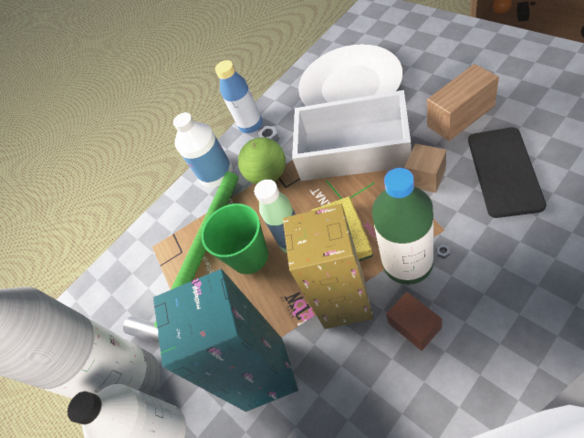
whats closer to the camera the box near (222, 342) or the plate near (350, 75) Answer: The box.
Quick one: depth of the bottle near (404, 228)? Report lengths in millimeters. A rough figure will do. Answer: 506 mm.
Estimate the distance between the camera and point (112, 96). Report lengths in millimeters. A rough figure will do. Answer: 2467 mm.
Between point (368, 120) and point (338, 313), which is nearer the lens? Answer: Point (338, 313).
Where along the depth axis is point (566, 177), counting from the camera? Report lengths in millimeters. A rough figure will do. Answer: 645 mm.
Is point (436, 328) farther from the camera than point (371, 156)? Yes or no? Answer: No.
